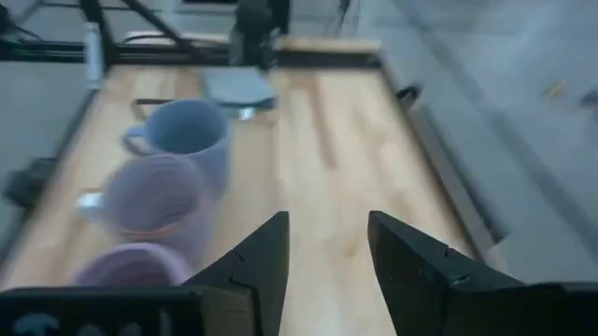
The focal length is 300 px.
how much further does the gripper need to advance to be level with the mugs near (x=154, y=195)
Give it in millimeters. 163 mm
How far left/right must the TCP travel to sit in line with the mugs near (x=154, y=195) in millimeters? left 150 mm
